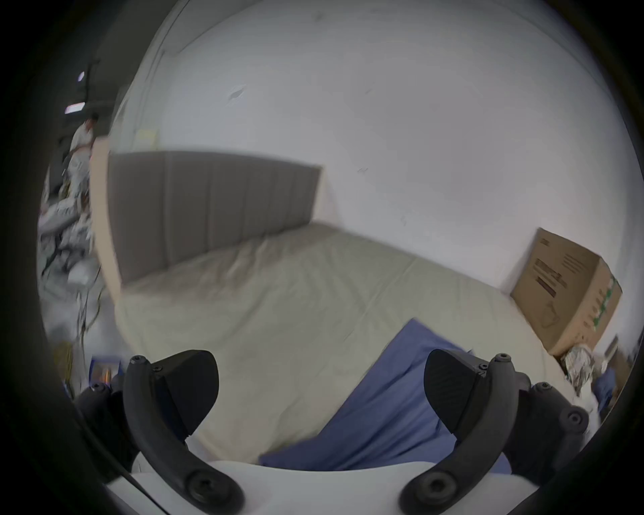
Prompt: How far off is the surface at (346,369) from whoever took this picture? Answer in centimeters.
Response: About 34.1 centimeters.

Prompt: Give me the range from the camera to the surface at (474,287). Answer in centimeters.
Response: About 87.9 centimeters from the camera.

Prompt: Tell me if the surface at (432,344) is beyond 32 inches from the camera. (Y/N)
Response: N

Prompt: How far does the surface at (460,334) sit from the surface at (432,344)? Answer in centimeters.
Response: About 17.2 centimeters.

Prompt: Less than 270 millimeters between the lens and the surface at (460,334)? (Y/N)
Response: N

